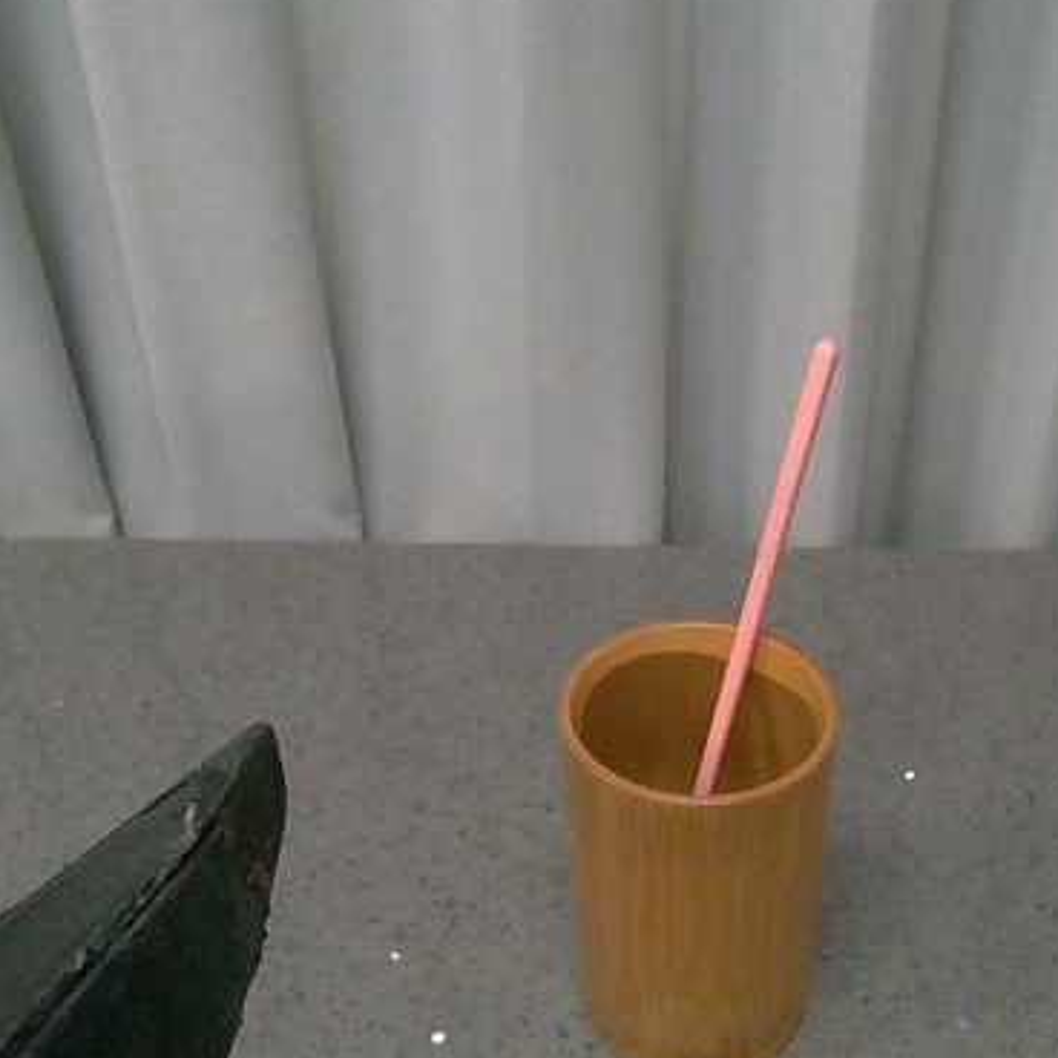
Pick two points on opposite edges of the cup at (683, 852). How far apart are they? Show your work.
Actual size ≈ 7.4 cm
Opposite edges: (573, 852), (820, 852)
Size in pixels = 820 - 573 = 247 px
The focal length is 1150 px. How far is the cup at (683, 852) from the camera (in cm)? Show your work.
Depth = focal length * actual size / size in pixels = 1150 * 7.4 / 247 = 34.5 cm
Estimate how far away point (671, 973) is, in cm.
34.5
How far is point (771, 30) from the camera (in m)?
0.534
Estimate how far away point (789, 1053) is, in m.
0.380
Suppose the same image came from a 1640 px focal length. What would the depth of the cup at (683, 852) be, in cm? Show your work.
Depth = focal length * actual size / size in pixels = 1640 * 7.4 / 247 = 49.1 cm
